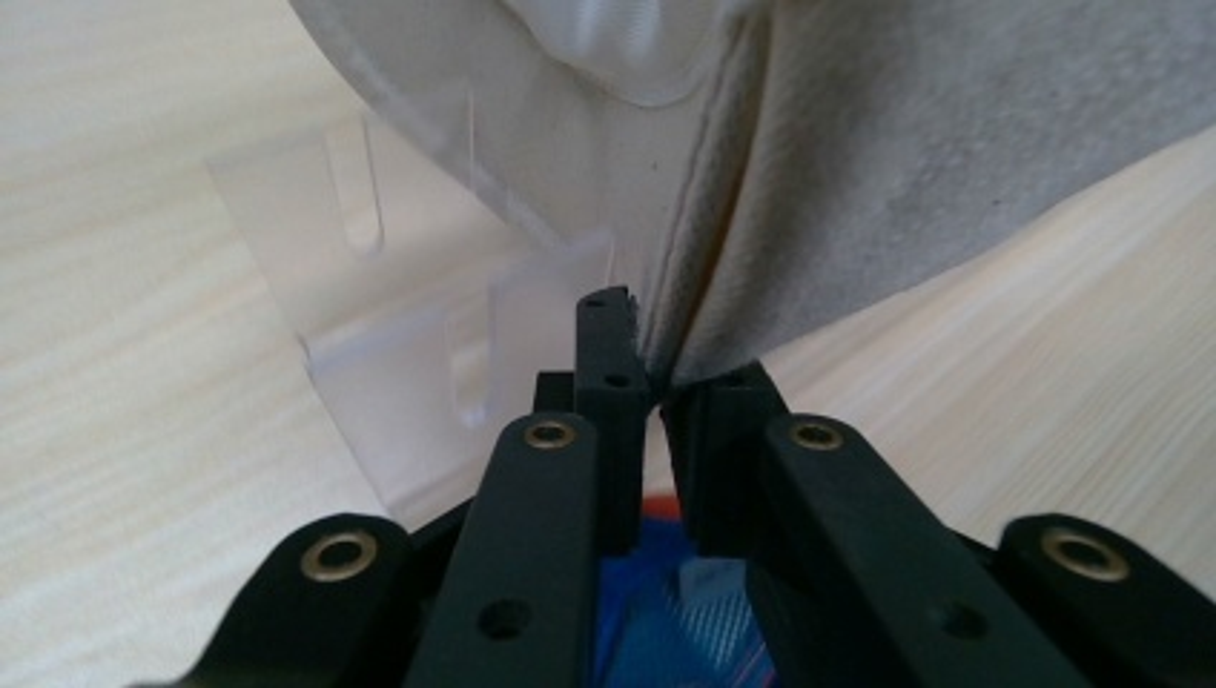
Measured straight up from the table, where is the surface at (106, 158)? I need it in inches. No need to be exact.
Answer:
0
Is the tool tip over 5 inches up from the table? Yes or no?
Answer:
no
